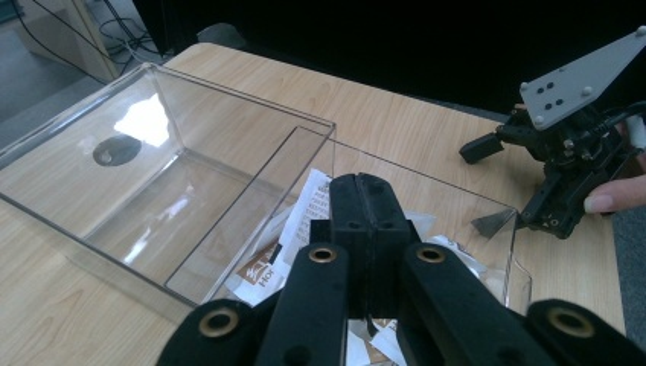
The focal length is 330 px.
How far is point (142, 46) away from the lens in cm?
159.5

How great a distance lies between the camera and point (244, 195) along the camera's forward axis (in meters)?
0.205

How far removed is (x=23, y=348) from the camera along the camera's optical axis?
0.241m

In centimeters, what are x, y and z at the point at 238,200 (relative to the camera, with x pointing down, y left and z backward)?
(1.1, 5.1, -20.1)

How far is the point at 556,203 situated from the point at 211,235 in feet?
0.872

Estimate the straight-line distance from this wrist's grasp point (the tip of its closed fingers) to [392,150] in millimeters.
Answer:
283

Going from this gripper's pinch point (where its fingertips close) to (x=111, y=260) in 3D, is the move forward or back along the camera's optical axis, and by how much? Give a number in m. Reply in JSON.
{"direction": "forward", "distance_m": 0.059}

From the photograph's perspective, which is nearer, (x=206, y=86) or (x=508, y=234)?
(x=508, y=234)

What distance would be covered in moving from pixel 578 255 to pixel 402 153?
19.2 centimetres

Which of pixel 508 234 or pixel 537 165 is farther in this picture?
pixel 537 165

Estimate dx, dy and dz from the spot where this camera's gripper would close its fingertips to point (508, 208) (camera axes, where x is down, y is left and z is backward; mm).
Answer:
(10, -109, -99)

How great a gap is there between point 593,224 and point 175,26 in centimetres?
138.0

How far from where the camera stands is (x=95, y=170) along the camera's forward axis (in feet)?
0.944

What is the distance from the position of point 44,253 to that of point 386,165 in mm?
305

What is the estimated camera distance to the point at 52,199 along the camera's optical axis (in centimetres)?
25.9

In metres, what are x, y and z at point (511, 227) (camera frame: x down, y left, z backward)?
(0.029, -0.121, -0.209)

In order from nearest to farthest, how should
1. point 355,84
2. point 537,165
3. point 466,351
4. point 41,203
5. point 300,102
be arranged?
point 466,351 < point 41,203 < point 537,165 < point 300,102 < point 355,84

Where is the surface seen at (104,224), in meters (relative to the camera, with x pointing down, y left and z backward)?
(0.040, 0.205, -0.309)

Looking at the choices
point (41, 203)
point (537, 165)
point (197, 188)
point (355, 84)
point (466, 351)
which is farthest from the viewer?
point (355, 84)

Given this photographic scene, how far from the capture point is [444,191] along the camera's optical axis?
227mm

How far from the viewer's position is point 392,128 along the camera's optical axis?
40.7 centimetres

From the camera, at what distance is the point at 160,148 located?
352mm

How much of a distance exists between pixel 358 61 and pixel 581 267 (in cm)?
65.0

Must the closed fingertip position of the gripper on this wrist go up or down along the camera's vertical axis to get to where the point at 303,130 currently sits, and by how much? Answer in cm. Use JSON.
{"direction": "up", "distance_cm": 4.5}

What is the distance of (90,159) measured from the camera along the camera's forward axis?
27.7 cm

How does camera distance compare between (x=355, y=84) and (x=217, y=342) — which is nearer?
(x=217, y=342)
